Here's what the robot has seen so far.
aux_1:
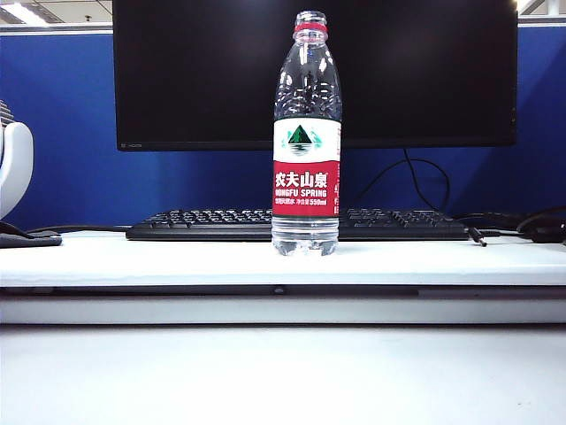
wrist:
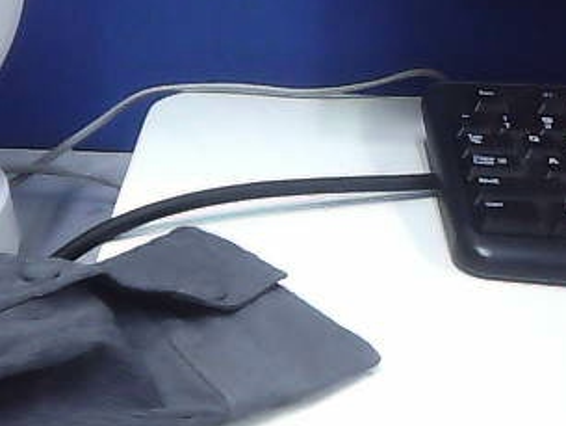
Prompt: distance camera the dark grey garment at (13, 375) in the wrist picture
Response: 21.4 cm

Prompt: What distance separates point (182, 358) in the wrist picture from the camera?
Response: 26.7 cm

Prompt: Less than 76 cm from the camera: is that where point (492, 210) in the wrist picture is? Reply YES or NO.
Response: YES

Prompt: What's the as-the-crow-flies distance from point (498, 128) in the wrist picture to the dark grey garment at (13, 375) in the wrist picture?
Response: 26.4 cm

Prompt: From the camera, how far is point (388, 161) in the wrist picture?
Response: 44.0 cm

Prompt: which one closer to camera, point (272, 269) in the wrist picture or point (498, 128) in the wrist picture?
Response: point (272, 269) in the wrist picture

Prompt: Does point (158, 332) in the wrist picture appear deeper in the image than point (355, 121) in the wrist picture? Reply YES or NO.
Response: NO

